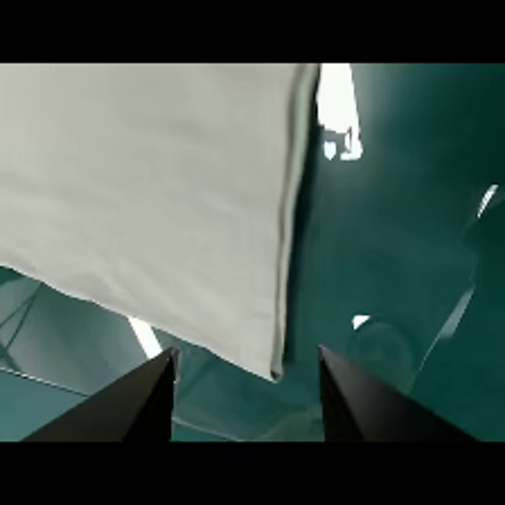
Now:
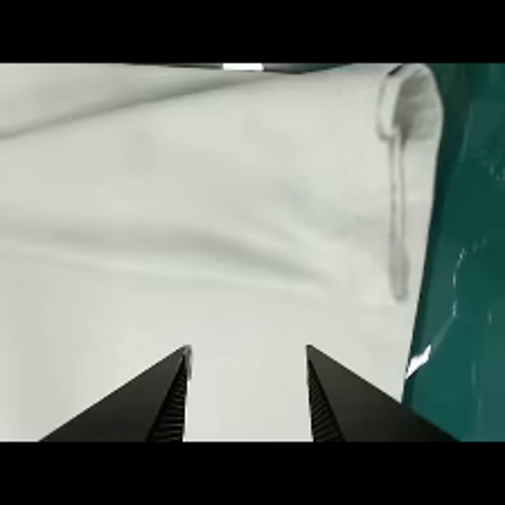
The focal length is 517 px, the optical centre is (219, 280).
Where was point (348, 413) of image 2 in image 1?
on the gripper
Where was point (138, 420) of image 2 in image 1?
on the gripper
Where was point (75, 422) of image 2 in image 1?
on the gripper
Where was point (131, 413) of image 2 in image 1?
on the gripper
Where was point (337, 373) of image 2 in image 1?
on the gripper
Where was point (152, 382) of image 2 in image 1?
on the gripper
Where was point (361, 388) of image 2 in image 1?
on the gripper
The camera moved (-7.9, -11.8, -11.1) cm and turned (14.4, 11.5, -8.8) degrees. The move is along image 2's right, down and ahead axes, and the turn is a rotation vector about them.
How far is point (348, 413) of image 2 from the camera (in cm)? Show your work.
Same point in image 1: it moves with the camera, so can't triangulate
Depth ≈ 13.5 cm
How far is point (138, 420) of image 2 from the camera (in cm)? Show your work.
Same point in image 1: it moves with the camera, so can't triangulate
Depth ≈ 11.4 cm
